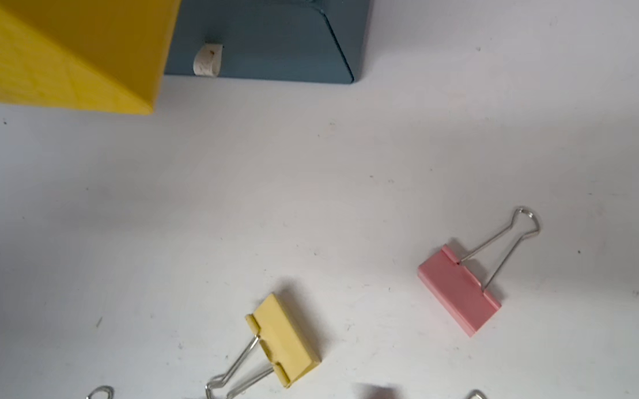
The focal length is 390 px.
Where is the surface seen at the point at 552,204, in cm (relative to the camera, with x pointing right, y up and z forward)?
(15.0, -0.2, 22.5)

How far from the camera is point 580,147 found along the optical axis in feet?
0.750

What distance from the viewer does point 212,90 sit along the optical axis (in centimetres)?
35.1

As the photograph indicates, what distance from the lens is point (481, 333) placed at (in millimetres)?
220

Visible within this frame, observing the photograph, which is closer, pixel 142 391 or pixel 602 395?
pixel 602 395

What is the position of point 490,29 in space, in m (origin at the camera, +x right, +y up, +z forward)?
(0.126, 0.116, 0.277)

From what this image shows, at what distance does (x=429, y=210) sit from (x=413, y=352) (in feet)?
0.290

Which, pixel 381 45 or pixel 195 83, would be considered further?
pixel 195 83

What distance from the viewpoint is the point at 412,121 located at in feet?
0.913

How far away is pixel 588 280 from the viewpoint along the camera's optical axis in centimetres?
20.4

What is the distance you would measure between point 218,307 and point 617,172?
11.17 inches

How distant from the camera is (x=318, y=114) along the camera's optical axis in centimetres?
30.8

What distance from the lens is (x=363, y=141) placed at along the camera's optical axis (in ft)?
0.945

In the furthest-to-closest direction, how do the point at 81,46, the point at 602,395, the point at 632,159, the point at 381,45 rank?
the point at 381,45
the point at 632,159
the point at 602,395
the point at 81,46

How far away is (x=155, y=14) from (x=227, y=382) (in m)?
0.217

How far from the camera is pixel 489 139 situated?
253mm

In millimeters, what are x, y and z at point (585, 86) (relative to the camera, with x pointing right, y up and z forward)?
(180, 73, 238)

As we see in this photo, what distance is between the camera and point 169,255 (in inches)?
12.61

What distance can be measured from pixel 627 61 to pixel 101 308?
1.349ft

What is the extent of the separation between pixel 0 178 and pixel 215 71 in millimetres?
228

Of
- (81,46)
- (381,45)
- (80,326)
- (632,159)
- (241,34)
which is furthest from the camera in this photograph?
(80,326)

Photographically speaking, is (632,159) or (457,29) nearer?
(632,159)

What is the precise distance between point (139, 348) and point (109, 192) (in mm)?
121
